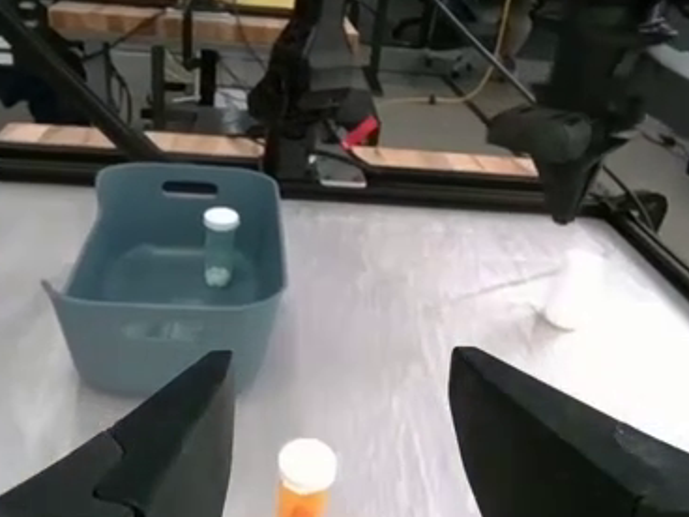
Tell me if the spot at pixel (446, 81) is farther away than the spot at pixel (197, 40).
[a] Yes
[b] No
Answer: a
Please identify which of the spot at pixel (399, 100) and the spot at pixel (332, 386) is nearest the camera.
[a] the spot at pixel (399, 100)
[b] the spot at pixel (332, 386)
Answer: b
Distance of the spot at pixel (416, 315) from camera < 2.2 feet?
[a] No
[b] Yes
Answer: b
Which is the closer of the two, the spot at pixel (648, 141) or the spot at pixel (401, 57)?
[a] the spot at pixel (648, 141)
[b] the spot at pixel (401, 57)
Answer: a
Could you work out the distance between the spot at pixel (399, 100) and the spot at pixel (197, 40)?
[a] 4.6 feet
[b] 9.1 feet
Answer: b
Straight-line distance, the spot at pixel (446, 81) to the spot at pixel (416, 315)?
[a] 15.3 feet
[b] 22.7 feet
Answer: a
